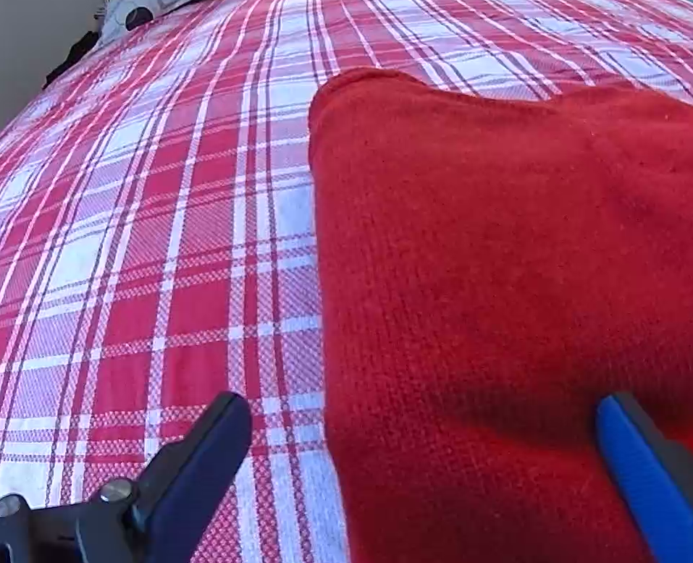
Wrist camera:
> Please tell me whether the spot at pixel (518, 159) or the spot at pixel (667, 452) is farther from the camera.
The spot at pixel (518, 159)
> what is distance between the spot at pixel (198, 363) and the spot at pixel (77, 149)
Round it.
36 cm
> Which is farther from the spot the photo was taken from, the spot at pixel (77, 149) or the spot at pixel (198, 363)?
The spot at pixel (77, 149)
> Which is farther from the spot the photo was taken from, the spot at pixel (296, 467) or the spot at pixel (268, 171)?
The spot at pixel (268, 171)
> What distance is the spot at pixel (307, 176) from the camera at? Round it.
27 cm
